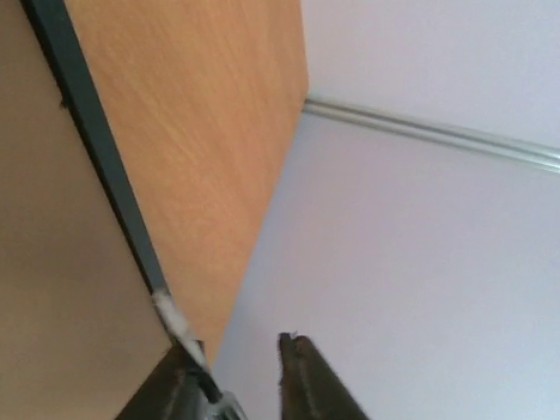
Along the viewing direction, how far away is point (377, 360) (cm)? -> 77cm
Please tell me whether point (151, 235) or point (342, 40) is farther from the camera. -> point (342, 40)
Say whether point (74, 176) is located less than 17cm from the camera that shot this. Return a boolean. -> false
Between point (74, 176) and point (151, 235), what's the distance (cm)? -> 16cm
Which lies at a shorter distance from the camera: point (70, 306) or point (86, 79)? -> point (86, 79)
